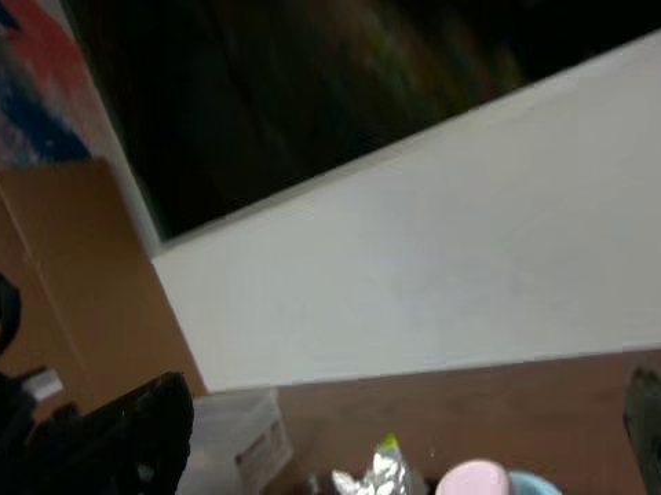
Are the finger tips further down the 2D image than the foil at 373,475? No.
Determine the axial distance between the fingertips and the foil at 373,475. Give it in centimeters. 22.8 cm along the approach axis.
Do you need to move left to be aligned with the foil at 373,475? yes
